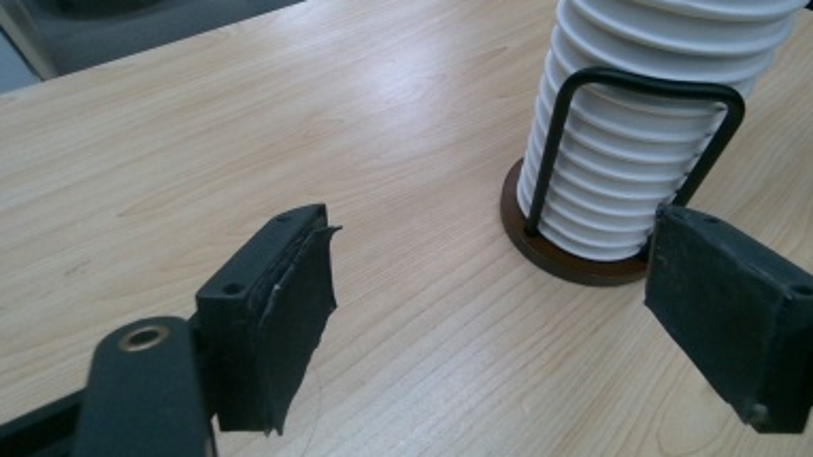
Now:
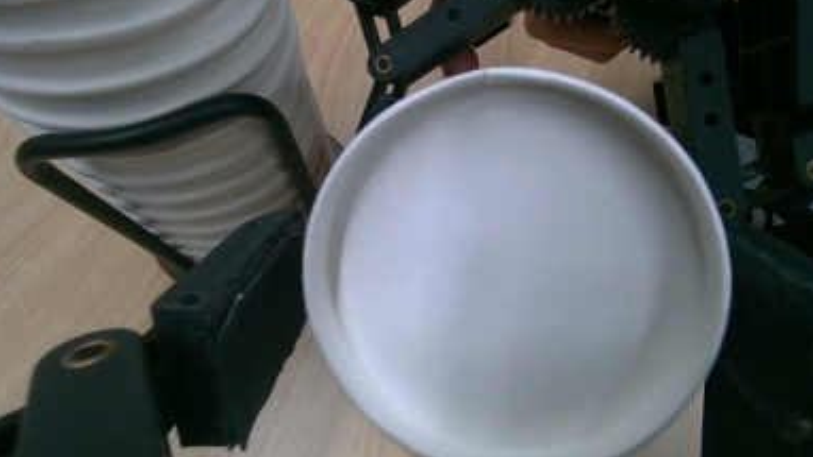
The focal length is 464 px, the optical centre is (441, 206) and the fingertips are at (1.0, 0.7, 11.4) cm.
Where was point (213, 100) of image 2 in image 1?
[717, 84]
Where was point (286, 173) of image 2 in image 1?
[680, 175]
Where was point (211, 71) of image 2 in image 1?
[721, 65]
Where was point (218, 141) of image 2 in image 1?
[677, 119]
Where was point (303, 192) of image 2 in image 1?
[676, 200]
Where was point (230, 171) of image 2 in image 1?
[658, 147]
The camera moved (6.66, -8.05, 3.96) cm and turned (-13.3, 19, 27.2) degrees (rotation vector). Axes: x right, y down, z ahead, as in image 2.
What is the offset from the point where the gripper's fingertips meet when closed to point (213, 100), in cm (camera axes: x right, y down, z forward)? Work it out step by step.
Same point in image 1: (717, 84)
Lens distortion: small
Corrected for the turn = (717, 84) rotated by (13.3, -19, -27.2) degrees = (454, -99)
Shift in x = 454 - 213 = 241 px
Pixels from centre = 454 - 441 = 13 px
Depth = (focal length * move right - pixels from centre * move ahead) / shift = (464 * 6.66 - 13 * 3.96) / 241 = (3090.24 - 51.48) / 241 = 3038.76 / 241 = 12.6 cm
Right of the camera = (x - centre x) * depth / focal length = (213 - 441) * 12.6 / 464 = -6.2 cm
Down from the camera = (y - centre y) * depth / focal length = (100 - 206) * 12.6 / 464 = -2.9 cm
From the fingertips = (right, down, depth) - fingertips = (-6.2, -2.9, 12.6) - (1.0, 0.7, 11.4) = (-7.2, -3.6, 1.2) cm
If I closed now, would that point be between the fingertips? no
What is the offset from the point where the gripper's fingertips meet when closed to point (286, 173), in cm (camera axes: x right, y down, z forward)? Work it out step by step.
Same point in image 1: (680, 175)
Lens distortion: small
Corrected for the turn = (680, 175) rotated by (13.3, -19, -27.2) degrees = (459, 5)
Shift in x = 459 - 286 = 173 px
Pixels from centre = 459 - 441 = 18 px
Depth = (focal length * move right - pixels from centre * move ahead) / shift = (464 * 6.66 - 18 * 3.96) / 173 = (3090.24 - 71.28) / 173 = 3018.96 / 173 = 17.5 cm
Right of the camera = (x - centre x) * depth / focal length = (286 - 441) * 17.5 / 464 = -5.8 cm
Down from the camera = (y - centre y) * depth / focal length = (173 - 206) * 17.5 / 464 = -1.2 cm
From the fingertips = (right, down, depth) - fingertips = (-5.8, -1.2, 17.5) - (1.0, 0.7, 11.4) = (-6.8, -1.9, 6.1) cm
If I closed now, would that point be between the fingertips? no
